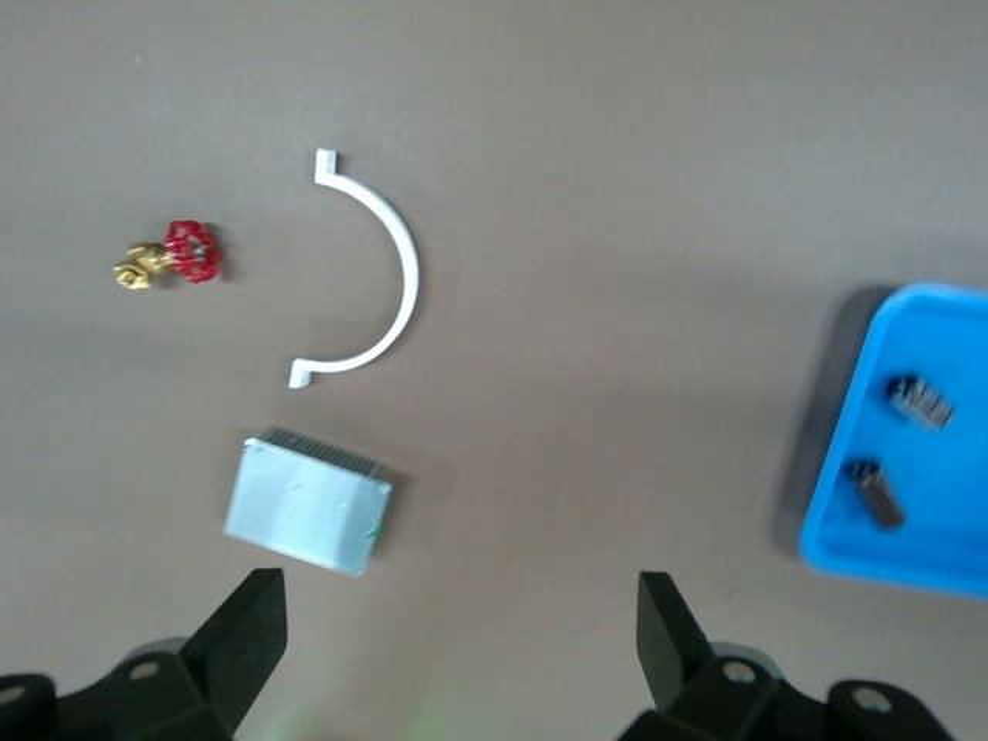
After setting the jaws for the ribbed metal block at [309, 504] and then reaching for the capacitors at [923, 402], is the jaw gap too narrow or too wide?
[1] too narrow [2] too wide
-> 2
From the camera's view, which side of the capacitors at [923, 402] should you push, right or left, to slide it toward the ribbed metal block at [309, 504]?
[1] left [2] right
-> 2
Which item needs only a narrow doorway for the arm to carry it through, the capacitors at [923, 402] or the ribbed metal block at [309, 504]?
[1] the capacitors [2] the ribbed metal block
-> 1
If the picture were reflected across its vertical centre line, is the capacitors at [923, 402] then to the right or left of the ribbed metal block at [309, 504]?
[1] left [2] right
-> 1
